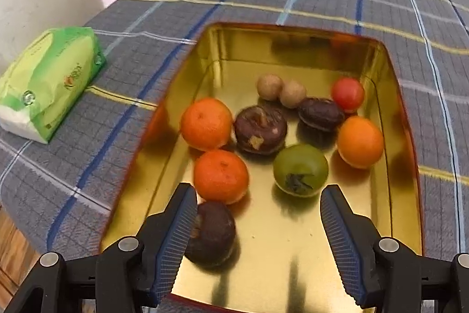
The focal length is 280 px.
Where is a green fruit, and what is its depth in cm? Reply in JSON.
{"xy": [300, 166], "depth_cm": 17.7}
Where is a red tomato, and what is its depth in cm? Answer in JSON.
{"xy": [348, 94], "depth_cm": 23.4}
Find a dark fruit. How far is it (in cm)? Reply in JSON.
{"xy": [214, 229], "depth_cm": 15.2}
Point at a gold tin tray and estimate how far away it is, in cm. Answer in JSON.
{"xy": [282, 272], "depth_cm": 16.1}
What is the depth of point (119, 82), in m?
0.284
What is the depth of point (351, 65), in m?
0.273
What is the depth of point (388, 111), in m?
0.217
